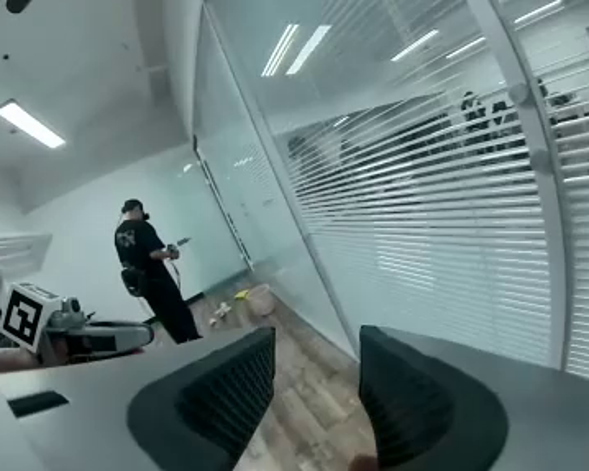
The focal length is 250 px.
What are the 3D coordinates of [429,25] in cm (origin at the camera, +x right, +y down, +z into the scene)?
(25.1, -39.7, 33.0)

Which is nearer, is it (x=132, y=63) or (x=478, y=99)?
(x=478, y=99)

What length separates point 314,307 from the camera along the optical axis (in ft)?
6.215

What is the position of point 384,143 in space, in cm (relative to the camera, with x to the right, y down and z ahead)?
(23.4, -23.8, 58.7)

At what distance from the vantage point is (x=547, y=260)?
1.119 feet

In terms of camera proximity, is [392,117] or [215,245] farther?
[215,245]

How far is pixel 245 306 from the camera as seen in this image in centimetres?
321.6

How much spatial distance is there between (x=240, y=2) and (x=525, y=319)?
151.7cm

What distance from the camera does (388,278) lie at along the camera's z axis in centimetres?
86.6

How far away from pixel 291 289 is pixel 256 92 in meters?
1.687

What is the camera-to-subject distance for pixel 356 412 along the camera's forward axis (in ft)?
4.144

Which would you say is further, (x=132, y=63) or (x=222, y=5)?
(x=132, y=63)

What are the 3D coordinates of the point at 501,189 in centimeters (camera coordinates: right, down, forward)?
(39.7, -8.0, 37.7)

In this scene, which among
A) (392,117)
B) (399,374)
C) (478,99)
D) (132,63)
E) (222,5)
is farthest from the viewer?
(132,63)

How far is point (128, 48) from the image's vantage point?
233.4cm

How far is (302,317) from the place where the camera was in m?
2.403

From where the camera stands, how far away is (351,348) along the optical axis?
158.6 centimetres

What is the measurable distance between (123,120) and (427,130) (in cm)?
502.3

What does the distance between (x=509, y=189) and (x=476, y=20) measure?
0.315 metres

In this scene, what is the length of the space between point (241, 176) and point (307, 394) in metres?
1.682

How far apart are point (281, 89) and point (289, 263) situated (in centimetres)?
127.7

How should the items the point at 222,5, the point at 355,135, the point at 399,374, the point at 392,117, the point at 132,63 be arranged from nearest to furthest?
1. the point at 399,374
2. the point at 392,117
3. the point at 355,135
4. the point at 222,5
5. the point at 132,63

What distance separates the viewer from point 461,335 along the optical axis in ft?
2.130
